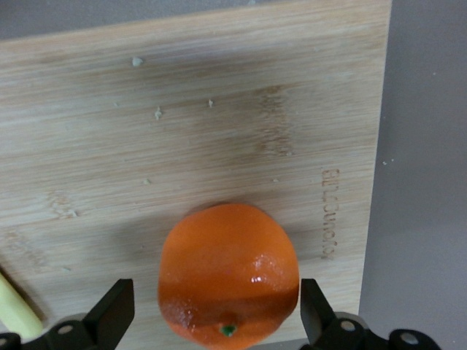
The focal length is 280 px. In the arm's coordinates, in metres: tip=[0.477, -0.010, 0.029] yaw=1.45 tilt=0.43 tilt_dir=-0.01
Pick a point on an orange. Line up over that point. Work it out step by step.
Orange: pixel (228, 288)
Where the gripper would land: (217, 259)
Gap right in the picture ≈ 0.006 m
Gap up in the picture ≈ 0.035 m (measured parallel to the ground, though from here the point appears below the landing spot)
Picture right, in the arm's axes = (cos(yaw), sin(yaw)) = (cos(1.45), sin(1.45)) = (0.121, 0.993)
Picture up, in the arm's axes = (-sin(yaw), cos(yaw)) = (-0.993, 0.121)
Move = gap right × picture right + gap up × picture up = 0.006 × (0.121, 0.993) + 0.035 × (-0.993, 0.121) = (-0.034, 0.010) m
Target = tip + move = (0.477, -0.010) + (-0.034, 0.010) = (0.443, 0.000) m
Length of the move = √((-0.034)² + 0.010²) = 0.035 m
Lined up before moving (within 0.02 m)? 0.035 ≥ 0.02, so no
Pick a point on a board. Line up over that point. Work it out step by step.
Board: pixel (249, 105)
Where the gripper would land: (217, 259)
Gap right in the picture ≈ 0.019 m
Gap up in the picture ≈ 0.098 m
Picture right, in the arm's axes = (cos(yaw), sin(yaw)) = (cos(1.45), sin(1.45)) = (0.121, 0.993)
Picture up, in the arm's axes = (-sin(yaw), cos(yaw)) = (-0.993, 0.121)
Move = gap right × picture right + gap up × picture up = 0.019 × (0.121, 0.993) + 0.098 × (-0.993, 0.121) = (-0.095, 0.031) m
Target = tip + move = (0.477, -0.010) + (-0.095, 0.031) = (0.382, 0.021) m
Length of the move = √((-0.095)² + 0.031²) = 0.100 m
Lined up before moving (within 0.02 m)? 0.100 ≥ 0.02, so no
